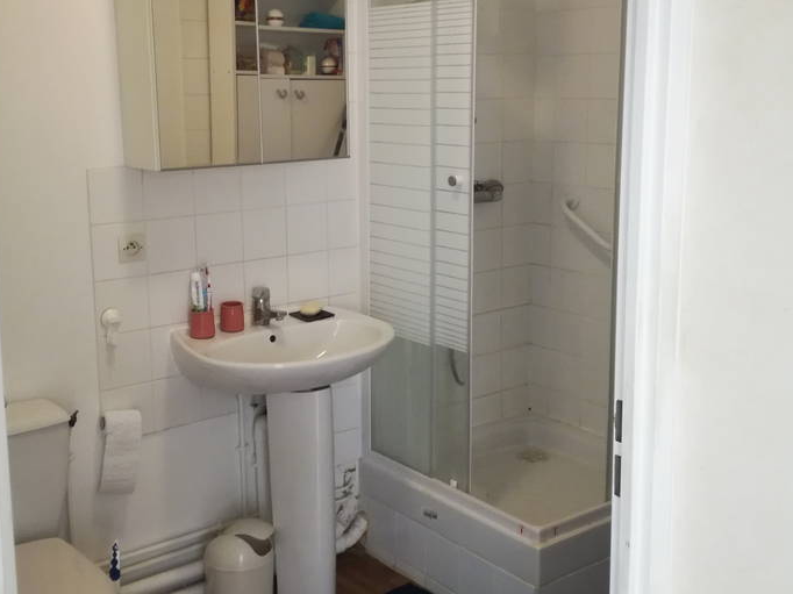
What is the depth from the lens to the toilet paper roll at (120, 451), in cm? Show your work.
Opposite edges: (122, 409), (118, 494)
Physical size parallel to the image plane ≈ 23.0 cm
Size in the image = √((122 − 118)² + (494 − 409)²) = 85 px
Focal length ≈ 950 px
Depth = focal length × physical size ÷ size in the image = 950 × 23.0 ÷ 85 = 257.1 cm
